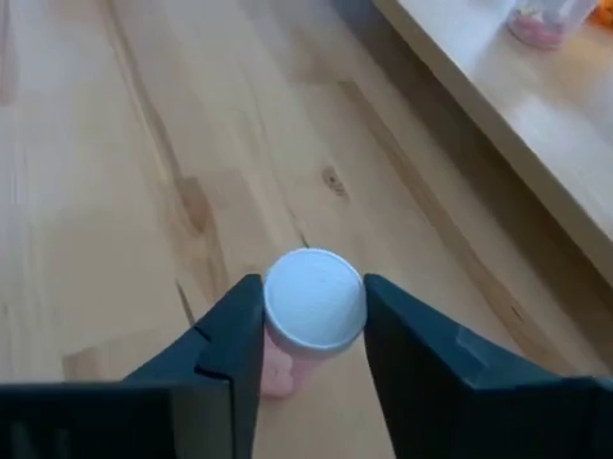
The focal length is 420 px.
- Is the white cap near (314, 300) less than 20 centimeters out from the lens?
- yep
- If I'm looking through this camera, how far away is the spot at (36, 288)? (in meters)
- approx. 0.15 meters
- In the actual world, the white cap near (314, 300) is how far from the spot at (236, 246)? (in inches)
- approx. 3 inches
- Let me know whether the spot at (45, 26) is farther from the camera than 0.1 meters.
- yep
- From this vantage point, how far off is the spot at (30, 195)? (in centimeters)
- approx. 17 centimeters
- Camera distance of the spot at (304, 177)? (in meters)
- approx. 0.20 meters
